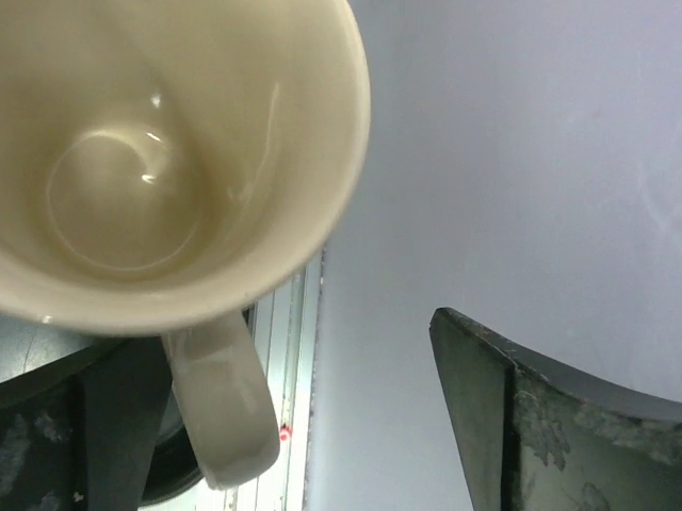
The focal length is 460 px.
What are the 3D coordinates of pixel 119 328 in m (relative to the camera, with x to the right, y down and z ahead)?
(-0.034, 0.011, 0.067)

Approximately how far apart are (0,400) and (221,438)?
45mm

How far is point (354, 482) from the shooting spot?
0.803 feet

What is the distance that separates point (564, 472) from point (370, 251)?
0.610 ft

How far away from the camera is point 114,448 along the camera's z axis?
9.8 centimetres

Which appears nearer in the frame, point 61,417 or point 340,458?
point 61,417

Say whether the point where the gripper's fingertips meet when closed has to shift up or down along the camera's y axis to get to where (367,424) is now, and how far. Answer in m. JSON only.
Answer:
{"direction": "down", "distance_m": 0.071}

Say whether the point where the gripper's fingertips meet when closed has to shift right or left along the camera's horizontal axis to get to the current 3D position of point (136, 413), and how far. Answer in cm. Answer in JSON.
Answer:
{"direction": "left", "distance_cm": 3.9}

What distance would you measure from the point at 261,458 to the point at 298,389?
15.0 cm

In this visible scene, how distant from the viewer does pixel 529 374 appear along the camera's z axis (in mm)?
91

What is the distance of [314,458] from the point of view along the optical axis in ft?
0.80

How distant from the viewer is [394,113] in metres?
0.26

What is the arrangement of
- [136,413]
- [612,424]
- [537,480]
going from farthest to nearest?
[136,413] → [537,480] → [612,424]

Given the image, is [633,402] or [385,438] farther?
[385,438]

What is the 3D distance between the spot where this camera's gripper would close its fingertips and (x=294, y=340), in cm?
11.8

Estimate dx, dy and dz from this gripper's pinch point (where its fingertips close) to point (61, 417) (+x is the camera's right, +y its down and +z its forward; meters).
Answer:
(-0.037, 0.009, -0.072)

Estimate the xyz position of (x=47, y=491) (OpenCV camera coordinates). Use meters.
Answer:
(-0.049, 0.039, 0.072)

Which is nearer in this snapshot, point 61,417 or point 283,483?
point 61,417

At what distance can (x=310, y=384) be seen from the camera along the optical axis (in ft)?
0.83

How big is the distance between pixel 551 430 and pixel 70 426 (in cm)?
8.5

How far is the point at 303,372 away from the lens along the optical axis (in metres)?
0.26

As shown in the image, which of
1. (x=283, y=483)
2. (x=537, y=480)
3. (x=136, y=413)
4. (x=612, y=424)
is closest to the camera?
(x=612, y=424)

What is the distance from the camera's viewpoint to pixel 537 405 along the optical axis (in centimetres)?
8.4

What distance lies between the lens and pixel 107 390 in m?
0.09

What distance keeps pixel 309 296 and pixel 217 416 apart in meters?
0.18

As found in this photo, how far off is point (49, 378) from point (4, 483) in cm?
2.5

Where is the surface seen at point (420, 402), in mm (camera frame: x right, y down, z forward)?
(42, 79, 250)
